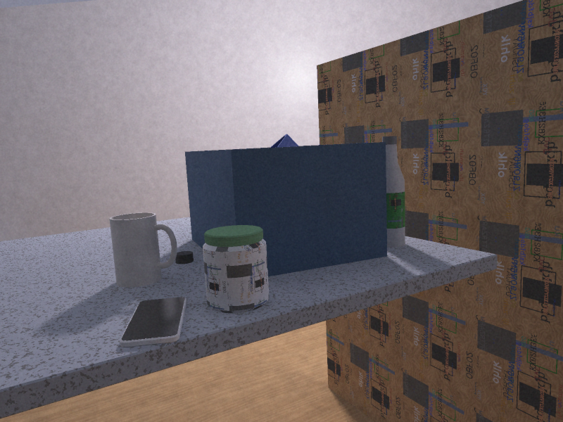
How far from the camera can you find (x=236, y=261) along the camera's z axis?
0.58 metres

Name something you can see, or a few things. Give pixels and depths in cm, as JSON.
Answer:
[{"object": "phone", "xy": [155, 323], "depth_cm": 55.1}, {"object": "cap", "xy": [184, 257], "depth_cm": 86.2}, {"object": "bottle", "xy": [394, 195], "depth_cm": 89.8}, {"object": "jar", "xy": [236, 269], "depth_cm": 57.8}]

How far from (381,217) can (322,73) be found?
3.244ft

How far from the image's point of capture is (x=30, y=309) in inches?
25.43

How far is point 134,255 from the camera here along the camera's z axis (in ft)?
2.37

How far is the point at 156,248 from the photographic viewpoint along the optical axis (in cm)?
75.2

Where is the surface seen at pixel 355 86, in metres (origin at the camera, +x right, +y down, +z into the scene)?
(0.255, -0.434, 1.512)

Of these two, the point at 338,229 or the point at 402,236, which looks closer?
the point at 338,229

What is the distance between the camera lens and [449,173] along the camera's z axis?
1.22m

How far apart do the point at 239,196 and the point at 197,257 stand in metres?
0.26

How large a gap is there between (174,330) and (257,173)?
29.9cm

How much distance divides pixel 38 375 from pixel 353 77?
1.34m

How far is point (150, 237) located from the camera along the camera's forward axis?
736 mm

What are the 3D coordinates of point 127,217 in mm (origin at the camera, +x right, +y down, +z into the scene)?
(-277, 12, 780)

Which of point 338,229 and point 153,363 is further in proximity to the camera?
point 338,229

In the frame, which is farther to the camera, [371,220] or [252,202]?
[371,220]

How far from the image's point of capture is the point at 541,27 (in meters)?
0.97

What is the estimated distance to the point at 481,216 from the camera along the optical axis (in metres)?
1.15
